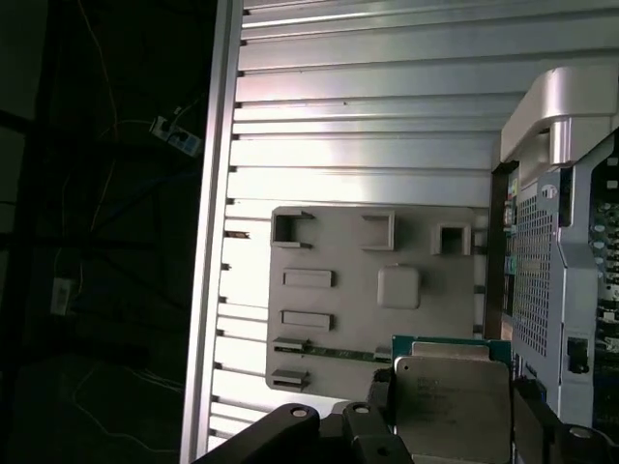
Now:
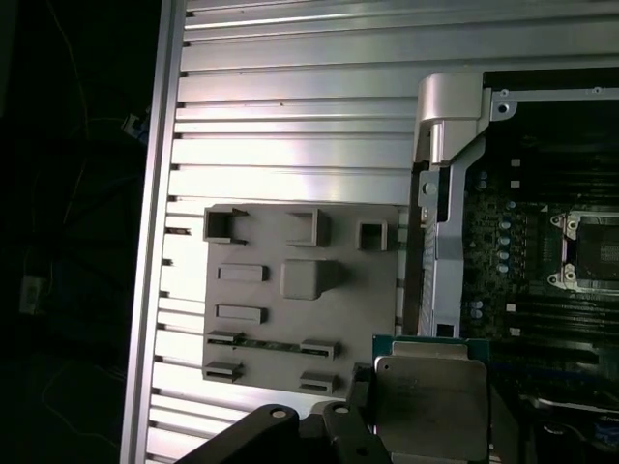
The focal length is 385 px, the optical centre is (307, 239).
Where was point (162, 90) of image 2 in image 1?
[218, 90]
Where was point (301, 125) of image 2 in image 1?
[367, 124]
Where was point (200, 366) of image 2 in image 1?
[263, 374]
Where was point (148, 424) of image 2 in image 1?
[208, 433]
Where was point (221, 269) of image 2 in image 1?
[287, 274]
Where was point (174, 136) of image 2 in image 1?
[232, 137]
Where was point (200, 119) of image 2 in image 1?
[259, 119]
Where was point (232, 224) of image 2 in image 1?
[295, 228]
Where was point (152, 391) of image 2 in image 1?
[211, 399]
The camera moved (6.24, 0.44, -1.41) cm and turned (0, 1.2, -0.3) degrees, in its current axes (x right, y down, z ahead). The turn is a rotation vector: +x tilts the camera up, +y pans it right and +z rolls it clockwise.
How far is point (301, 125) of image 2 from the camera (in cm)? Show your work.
Match in image 1: (367, 124)
Lens distortion: small
With the camera's turn undone = (367, 124) rotated by (0, -1.2, 0.3) degrees = (359, 125)
Disparity in x = 359 − 301 = 58 px
Pixels from centre = 359 − 307 = 52 px
Depth = (focal length × move right − pixels from centre × move ahead) ÷ disparity = (385 × 6.24 − 52 × (-1.41)) ÷ 58 = (2402.4 − (-73.32)) ÷ 58 = 2475.72 ÷ 58 = 42.7 cm
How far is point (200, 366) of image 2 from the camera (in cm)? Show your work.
Match in image 1: (263, 374)
Lens distortion: small
With the camera's turn undone = (263, 374) rotated by (0, -1.2, 0.3) degrees = (254, 374)
Disparity in x = 254 − 200 = 54 px
Pixels from centre = 254 − 307 = -53 px
Depth = (focal length × move right − pixels from centre × move ahead) ÷ disparity = (385 × 6.24 − (-53) × (-1.41)) ÷ 54 = (2402.4 − 74.73) ÷ 54 = 2327.67 ÷ 54 = 43.1 cm
